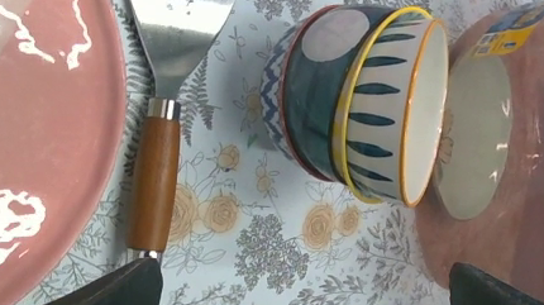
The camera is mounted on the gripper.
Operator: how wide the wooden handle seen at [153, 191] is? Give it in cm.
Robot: 2.2cm.
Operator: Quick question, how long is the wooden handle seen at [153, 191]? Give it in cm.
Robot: 7.5cm.
